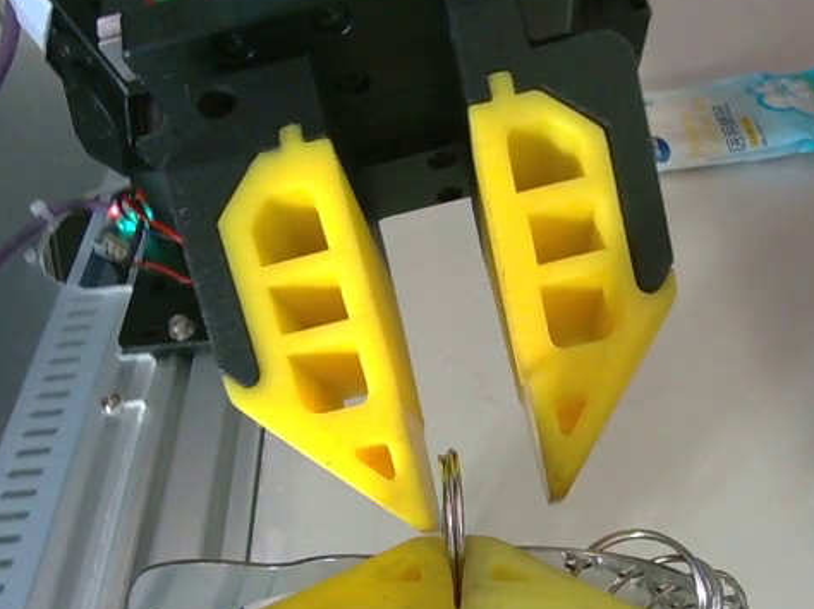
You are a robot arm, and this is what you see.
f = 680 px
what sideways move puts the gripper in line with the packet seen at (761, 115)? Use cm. right: 19.0
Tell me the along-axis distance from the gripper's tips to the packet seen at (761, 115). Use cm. 36.5
